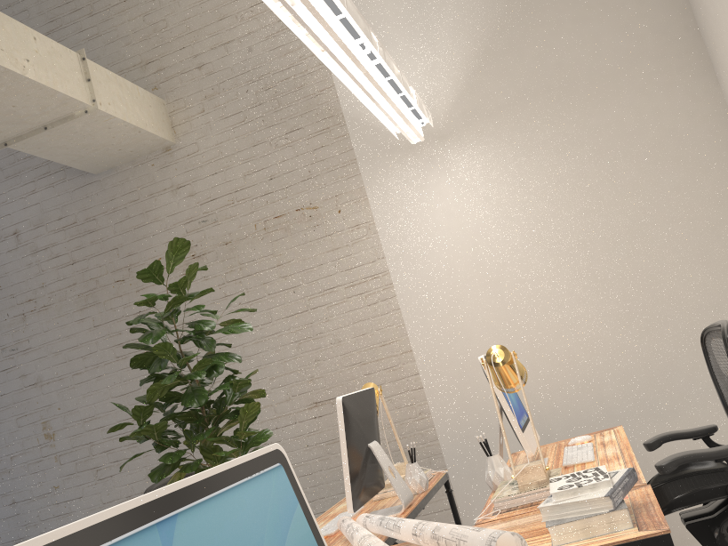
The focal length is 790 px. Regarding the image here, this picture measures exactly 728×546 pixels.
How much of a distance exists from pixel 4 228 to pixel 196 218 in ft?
4.59

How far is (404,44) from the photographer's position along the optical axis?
4571 mm

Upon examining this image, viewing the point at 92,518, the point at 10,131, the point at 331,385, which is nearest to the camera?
the point at 92,518

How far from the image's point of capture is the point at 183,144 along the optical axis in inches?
193

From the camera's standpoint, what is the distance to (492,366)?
269 cm

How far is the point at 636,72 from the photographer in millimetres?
4219

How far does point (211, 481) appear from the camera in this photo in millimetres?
718

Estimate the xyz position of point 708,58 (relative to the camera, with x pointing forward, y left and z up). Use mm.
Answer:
(4126, -1817, 1131)

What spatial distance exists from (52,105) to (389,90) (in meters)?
1.73

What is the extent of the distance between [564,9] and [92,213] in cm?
312

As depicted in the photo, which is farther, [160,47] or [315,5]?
[160,47]

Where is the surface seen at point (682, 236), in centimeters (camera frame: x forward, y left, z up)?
(411, -166, 19)

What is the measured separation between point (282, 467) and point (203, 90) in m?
4.35

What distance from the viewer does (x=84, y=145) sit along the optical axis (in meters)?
4.53

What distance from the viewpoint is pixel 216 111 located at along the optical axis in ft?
16.0

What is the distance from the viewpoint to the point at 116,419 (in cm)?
491

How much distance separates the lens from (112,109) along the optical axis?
168 inches

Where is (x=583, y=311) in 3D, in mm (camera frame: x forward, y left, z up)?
(4217, -1176, -207)

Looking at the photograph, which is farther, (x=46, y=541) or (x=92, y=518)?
(x=92, y=518)

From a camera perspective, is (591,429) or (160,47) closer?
(591,429)

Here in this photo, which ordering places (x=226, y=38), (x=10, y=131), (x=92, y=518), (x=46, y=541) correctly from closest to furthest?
(x=46, y=541), (x=92, y=518), (x=10, y=131), (x=226, y=38)

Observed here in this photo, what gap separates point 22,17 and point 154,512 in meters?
5.47

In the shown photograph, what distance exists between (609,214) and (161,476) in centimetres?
289
